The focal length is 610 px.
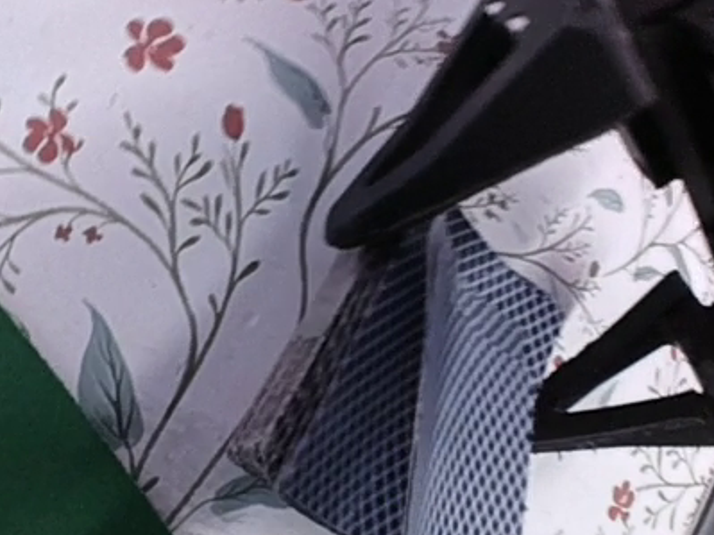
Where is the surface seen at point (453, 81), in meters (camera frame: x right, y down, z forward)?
(0.022, -0.043, 0.136)

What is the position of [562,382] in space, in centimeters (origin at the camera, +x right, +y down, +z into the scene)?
(6.5, 3.6, 18.2)

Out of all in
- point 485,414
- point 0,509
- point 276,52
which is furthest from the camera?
point 276,52

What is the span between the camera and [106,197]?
0.129 metres

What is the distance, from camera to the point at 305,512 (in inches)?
4.57

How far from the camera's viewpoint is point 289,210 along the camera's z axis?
0.509 feet

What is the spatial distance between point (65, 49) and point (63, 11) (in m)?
0.011

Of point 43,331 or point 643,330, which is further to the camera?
point 643,330

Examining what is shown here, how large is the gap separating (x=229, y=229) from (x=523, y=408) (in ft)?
0.280

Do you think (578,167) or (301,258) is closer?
(301,258)

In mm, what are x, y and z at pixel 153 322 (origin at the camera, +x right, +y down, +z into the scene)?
(-46, 12, 131)

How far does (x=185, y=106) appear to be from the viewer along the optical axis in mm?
144

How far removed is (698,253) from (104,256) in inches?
11.01

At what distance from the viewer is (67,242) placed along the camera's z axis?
12.3cm

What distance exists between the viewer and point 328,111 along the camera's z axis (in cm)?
16.8

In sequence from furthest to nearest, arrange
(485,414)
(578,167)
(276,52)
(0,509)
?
(578,167) > (276,52) > (485,414) > (0,509)

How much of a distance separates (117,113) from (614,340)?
0.159 m

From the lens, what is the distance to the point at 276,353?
146 mm

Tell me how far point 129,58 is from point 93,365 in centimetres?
7.4

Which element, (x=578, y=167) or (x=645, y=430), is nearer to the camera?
(x=645, y=430)

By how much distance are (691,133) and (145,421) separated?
0.453ft

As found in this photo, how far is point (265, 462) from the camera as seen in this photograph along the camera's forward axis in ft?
0.375

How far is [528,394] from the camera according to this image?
0.152 meters
